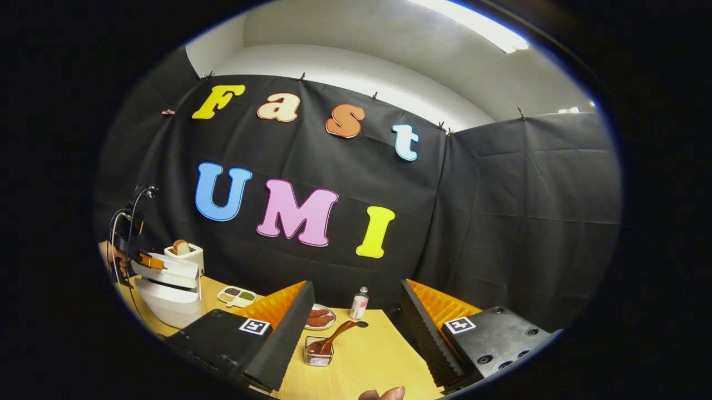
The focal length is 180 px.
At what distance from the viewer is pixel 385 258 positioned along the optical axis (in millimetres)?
952

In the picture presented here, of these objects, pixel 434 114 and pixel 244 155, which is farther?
pixel 434 114

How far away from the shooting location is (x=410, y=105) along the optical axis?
1.231 metres

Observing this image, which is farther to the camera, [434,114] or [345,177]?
[434,114]

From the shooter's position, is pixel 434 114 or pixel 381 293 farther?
pixel 434 114

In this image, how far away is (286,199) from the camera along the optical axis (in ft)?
2.678

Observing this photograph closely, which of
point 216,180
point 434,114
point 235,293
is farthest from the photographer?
point 434,114

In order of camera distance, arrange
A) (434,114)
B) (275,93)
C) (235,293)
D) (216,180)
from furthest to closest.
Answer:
(434,114), (275,93), (216,180), (235,293)

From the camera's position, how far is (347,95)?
3.125ft

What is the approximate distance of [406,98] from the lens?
123.4 centimetres

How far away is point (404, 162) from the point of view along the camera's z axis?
1.040 meters

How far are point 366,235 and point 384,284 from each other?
0.363 metres

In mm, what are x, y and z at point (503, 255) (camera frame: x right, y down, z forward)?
(716, 288, 623)

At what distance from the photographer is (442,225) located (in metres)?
1.015

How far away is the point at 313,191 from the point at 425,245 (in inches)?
29.74

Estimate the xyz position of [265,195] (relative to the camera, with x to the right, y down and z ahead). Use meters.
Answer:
(-0.446, -0.046, 0.784)

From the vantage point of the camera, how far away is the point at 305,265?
2.700 ft

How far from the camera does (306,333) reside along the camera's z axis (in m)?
0.458

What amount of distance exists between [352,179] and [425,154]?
0.571 m

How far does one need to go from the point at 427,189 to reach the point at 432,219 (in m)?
0.220

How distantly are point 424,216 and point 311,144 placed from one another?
812mm

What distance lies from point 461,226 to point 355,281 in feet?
2.271

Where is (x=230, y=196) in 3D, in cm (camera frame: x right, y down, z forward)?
(-62.6, -4.4, 72.2)
